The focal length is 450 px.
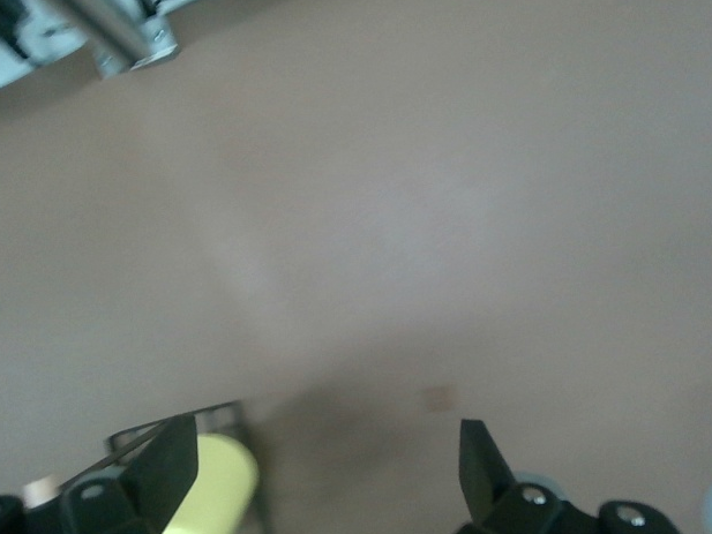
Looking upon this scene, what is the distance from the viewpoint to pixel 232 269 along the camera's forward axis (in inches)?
17.42

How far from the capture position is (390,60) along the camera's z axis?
0.440 meters

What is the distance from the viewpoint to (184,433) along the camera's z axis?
5.41 inches

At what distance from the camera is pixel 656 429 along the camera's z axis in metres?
0.406

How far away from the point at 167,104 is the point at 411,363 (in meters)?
0.357

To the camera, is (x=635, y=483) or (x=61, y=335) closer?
(x=635, y=483)

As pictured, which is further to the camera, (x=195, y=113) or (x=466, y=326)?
(x=195, y=113)

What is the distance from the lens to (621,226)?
1.365 feet

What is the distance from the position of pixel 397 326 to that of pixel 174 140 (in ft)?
0.958

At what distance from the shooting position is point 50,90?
465 mm

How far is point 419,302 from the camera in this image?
42.8 centimetres

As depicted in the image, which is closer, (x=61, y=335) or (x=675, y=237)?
(x=675, y=237)

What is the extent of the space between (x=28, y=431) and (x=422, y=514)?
39.9cm

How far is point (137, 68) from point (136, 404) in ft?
1.119

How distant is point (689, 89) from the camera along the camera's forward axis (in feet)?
1.368

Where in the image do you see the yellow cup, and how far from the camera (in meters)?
(215,495), 0.317 meters

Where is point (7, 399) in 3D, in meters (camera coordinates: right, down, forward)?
(-0.352, 0.134, 0.452)

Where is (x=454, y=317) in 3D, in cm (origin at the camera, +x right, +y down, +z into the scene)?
(9.4, 4.8, 42.4)
